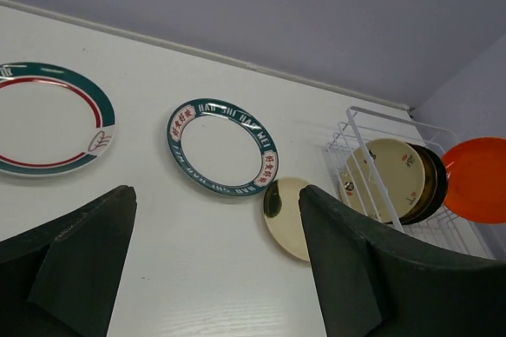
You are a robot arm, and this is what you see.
- the cream plate located at (281, 207) left-right relation to gripper: Right.
